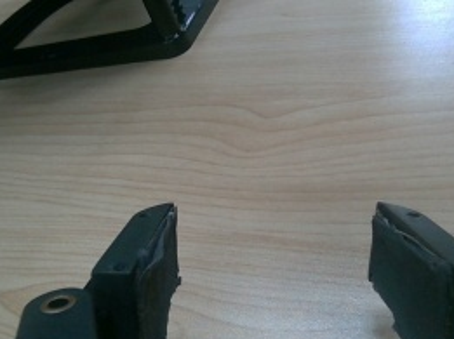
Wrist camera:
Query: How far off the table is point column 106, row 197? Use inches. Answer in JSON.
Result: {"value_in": 0.0}
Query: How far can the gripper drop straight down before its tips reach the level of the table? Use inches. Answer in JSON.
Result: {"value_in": 1.5}
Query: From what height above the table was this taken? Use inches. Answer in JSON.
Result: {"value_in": 5.0}
